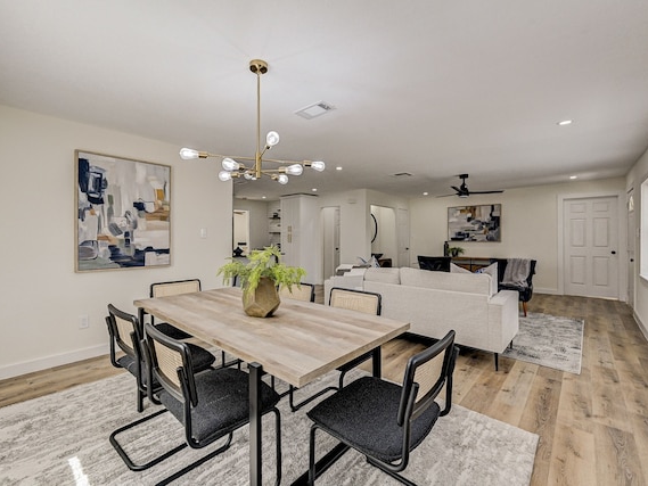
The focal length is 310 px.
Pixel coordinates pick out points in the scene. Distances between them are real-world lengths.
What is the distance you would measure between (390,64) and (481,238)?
6429 millimetres

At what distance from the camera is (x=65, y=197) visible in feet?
9.59

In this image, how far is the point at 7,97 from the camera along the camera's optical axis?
2.43 m

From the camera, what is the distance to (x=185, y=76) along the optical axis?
2.15 metres

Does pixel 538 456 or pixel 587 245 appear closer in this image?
pixel 538 456

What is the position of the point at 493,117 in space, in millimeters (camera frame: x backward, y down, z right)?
(-2949, -1168, 1576)

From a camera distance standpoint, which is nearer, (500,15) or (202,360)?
(500,15)

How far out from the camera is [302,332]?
1.61m

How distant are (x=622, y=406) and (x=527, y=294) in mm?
2674

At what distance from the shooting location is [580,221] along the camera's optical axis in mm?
6393

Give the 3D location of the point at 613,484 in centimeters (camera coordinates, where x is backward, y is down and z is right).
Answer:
(-157, 119, 142)

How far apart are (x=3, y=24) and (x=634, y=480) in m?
3.98

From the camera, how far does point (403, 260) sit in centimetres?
849

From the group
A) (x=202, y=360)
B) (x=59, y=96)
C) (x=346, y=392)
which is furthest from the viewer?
(x=59, y=96)

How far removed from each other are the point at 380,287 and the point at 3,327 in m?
3.57

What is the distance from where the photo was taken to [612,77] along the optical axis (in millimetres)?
2218

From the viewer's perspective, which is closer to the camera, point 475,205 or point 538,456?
point 538,456

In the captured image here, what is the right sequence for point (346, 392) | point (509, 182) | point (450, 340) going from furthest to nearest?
point (509, 182), point (346, 392), point (450, 340)

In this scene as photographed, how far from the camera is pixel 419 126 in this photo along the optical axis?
319 cm

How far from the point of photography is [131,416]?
2084mm

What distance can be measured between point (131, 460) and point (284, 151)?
338cm

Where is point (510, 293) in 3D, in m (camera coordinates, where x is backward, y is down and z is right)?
(-3.34, 0.53, 1.96)

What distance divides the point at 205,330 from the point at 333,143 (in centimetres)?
278
